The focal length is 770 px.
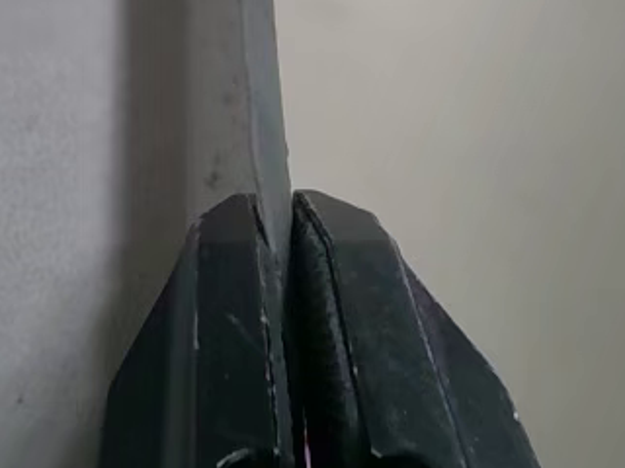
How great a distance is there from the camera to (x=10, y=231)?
3.97 inches

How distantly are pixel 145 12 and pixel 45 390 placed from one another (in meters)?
0.066

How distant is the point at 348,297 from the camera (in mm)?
71

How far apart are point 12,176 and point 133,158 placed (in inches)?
0.70

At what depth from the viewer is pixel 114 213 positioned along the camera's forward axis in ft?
0.355

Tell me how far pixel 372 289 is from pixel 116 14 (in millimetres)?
76

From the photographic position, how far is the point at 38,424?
8.8cm

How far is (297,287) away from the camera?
79mm

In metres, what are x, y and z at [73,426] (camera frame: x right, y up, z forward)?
(-0.028, -0.022, 0.089)

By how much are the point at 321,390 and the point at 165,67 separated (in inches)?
2.61

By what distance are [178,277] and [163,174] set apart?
0.041 m

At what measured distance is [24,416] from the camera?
0.287 ft

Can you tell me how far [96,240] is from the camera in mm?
105

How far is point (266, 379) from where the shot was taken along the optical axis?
6.5 centimetres

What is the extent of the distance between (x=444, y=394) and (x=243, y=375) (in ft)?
0.053

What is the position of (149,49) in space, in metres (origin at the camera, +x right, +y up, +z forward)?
(-0.026, 0.030, 0.120)

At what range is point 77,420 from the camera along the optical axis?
89 millimetres

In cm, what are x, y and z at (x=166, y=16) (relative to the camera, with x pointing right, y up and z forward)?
(-2.4, 3.6, 12.4)
